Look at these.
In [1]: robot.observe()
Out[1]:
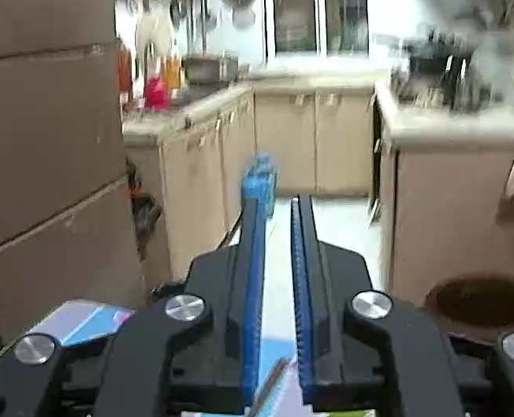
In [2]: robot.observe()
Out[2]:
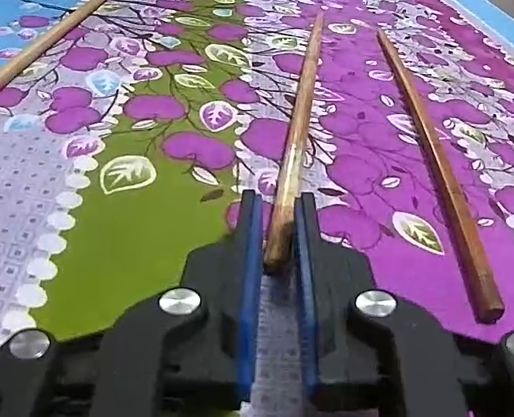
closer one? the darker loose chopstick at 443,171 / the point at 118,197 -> the point at 118,197
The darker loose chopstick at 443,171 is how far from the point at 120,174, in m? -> 0.11 m
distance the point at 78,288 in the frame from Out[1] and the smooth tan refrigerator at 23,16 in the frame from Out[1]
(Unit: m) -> 0.63 m
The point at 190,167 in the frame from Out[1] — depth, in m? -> 2.00 m
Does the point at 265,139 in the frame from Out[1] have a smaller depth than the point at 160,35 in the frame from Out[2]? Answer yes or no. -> no
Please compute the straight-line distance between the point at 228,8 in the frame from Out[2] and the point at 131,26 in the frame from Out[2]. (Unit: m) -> 0.08 m
